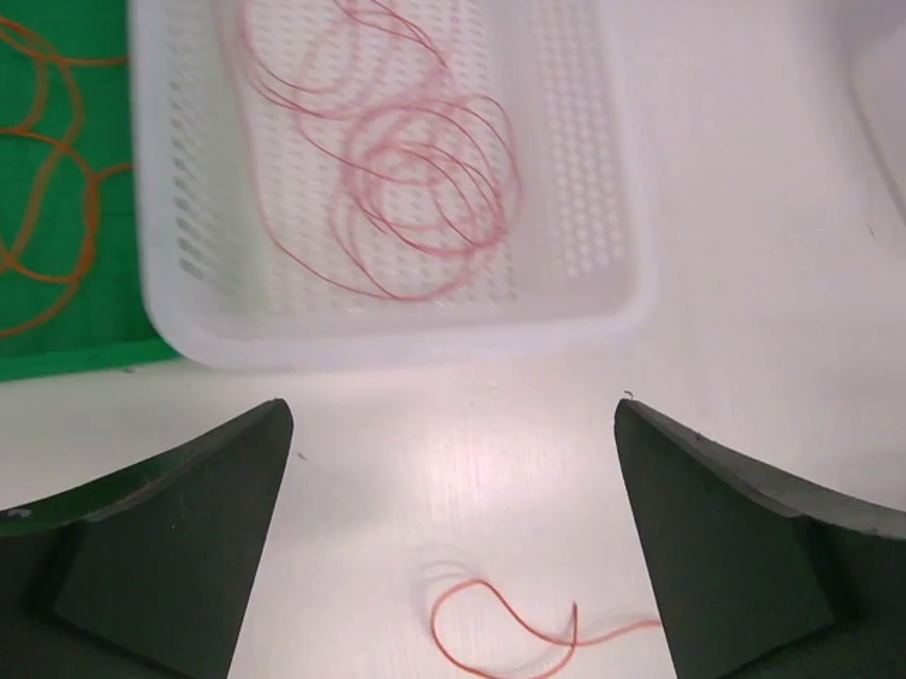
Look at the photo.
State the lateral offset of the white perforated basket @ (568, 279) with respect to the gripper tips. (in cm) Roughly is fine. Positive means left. -8
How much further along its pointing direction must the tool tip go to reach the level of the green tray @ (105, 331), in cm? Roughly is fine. 14
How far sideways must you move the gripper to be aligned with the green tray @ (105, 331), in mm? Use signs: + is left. +211
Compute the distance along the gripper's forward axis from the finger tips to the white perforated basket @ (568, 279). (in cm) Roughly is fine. 19
